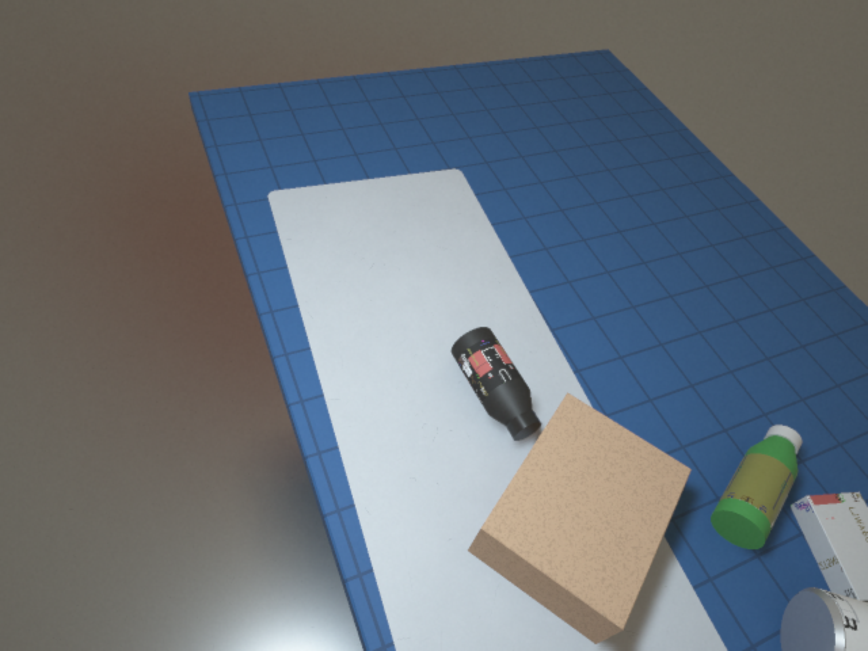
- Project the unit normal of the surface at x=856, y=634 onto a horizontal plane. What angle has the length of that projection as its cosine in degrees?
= 88
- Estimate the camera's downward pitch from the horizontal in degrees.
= 52
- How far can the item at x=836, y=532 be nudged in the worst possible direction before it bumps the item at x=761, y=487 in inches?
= 0.6
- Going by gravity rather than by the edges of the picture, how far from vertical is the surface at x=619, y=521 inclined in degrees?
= 90
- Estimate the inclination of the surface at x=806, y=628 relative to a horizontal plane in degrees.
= 90
